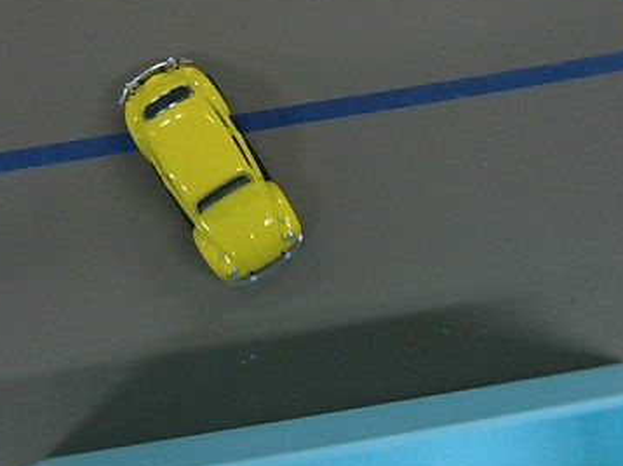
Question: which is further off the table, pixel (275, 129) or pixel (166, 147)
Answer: pixel (166, 147)

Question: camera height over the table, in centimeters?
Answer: 40.6 centimeters

